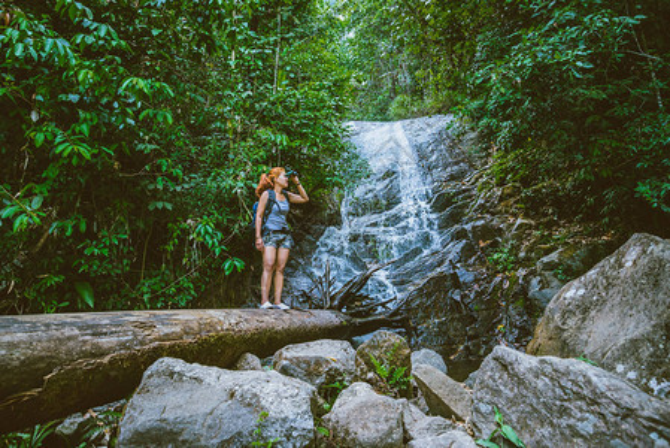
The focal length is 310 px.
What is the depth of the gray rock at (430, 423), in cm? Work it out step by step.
Edge pixels: (403, 425), (455, 425)
Real size ≈ 33.1 cm
Apparent size = 455 − 403 = 52 px
Distance = focal length × real size / apparent size = 310 × 33.1 / 52 = 197.3 cm
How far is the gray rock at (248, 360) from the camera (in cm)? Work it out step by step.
Edge pixels: (233, 368), (262, 367)
Real size ≈ 29.1 cm
Apparent size = √((262 − 233)² + (368 − 367)²) = 29 px
Distance = focal length × real size / apparent size = 310 × 29.1 / 29 = 311.1 cm
